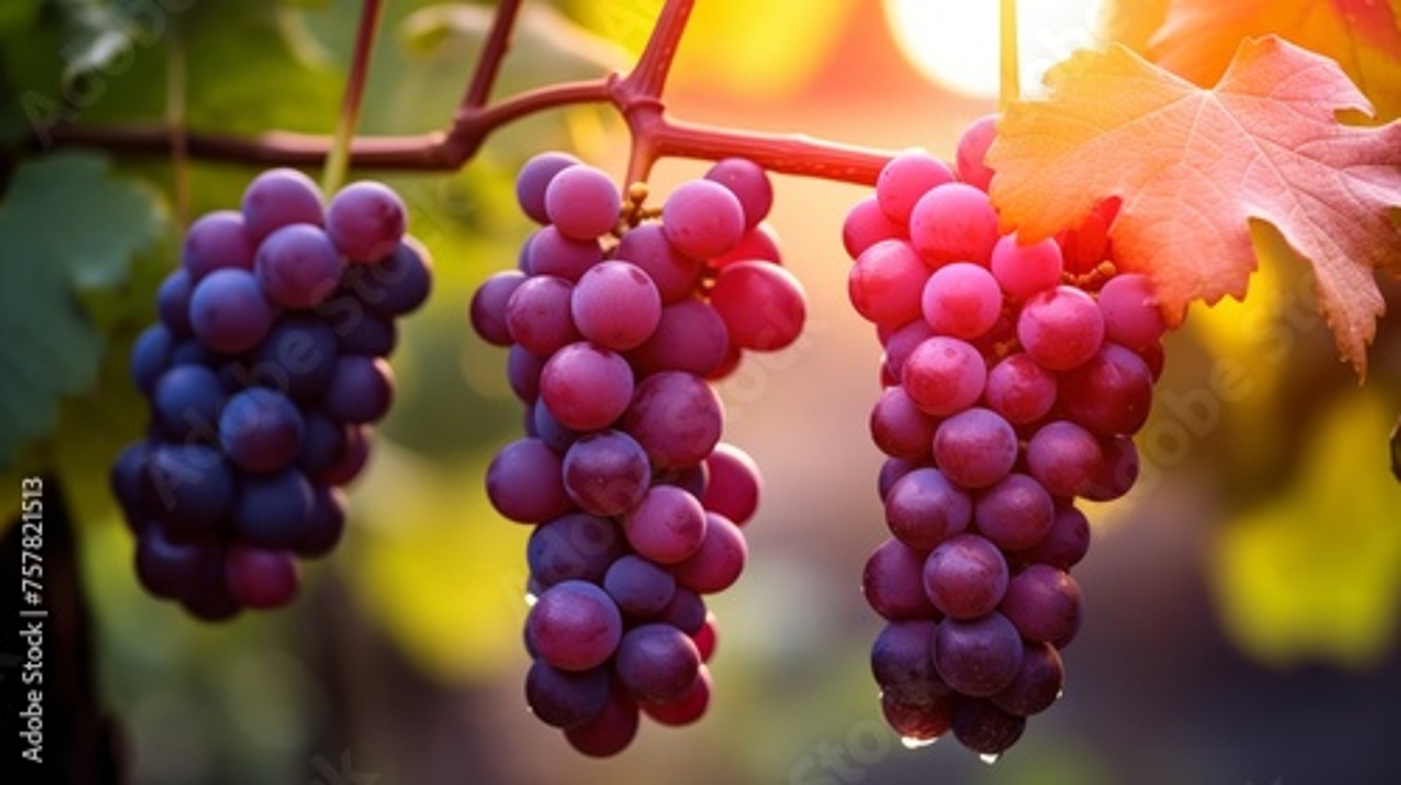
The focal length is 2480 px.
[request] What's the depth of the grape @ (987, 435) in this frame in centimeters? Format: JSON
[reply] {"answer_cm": 56.2}
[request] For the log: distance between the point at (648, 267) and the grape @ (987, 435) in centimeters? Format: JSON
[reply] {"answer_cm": 9.3}
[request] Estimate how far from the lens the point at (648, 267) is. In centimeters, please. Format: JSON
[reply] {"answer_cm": 59.5}
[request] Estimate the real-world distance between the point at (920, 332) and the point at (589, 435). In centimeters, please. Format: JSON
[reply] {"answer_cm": 8.2}
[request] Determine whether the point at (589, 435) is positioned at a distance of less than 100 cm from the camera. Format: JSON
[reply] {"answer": true}
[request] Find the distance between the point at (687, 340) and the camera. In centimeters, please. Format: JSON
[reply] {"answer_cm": 60.0}
